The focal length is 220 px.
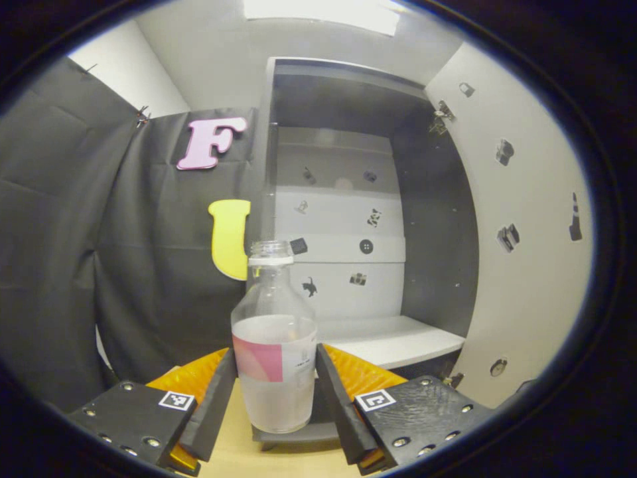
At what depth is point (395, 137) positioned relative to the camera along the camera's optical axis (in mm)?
596

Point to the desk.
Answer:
[224, 458]

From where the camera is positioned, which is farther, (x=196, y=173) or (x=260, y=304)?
(x=196, y=173)

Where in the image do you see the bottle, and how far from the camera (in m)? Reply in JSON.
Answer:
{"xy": [274, 345], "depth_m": 0.102}

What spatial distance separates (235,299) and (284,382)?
0.637m

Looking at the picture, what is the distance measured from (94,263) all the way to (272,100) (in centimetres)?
96.0

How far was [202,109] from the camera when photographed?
1962mm

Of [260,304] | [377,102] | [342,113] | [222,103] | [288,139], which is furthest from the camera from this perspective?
[222,103]

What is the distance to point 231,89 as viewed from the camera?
171.5 cm

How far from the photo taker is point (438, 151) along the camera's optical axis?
0.398 metres

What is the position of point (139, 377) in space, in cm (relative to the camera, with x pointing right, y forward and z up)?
(-78.3, 50.3, -75.7)

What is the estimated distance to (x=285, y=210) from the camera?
0.552 meters

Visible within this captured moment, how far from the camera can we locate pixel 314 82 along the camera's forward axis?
34.3 cm

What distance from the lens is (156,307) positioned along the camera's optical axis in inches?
23.36

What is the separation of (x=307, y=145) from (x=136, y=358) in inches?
47.03

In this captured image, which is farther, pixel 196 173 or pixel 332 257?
pixel 196 173

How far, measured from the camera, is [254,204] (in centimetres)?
23.0

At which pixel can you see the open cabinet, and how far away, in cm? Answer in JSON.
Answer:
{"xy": [383, 199], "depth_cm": 60.1}

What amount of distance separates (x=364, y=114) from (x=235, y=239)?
0.617 m

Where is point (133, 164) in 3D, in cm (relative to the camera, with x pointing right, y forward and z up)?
(-83.0, 64.1, 40.7)
